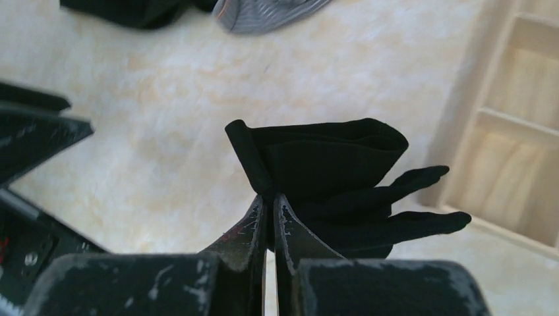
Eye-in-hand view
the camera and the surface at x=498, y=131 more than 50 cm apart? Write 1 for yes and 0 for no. 0
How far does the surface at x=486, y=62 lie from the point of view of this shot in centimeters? 30.7 cm
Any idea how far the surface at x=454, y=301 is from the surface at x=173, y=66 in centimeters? 42.5 cm
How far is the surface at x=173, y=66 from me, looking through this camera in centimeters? 39.3 cm
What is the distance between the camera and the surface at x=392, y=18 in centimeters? 36.3 cm
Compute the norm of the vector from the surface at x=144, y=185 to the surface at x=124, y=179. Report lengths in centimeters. 3.1 cm
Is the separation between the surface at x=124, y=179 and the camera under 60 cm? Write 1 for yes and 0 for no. 1
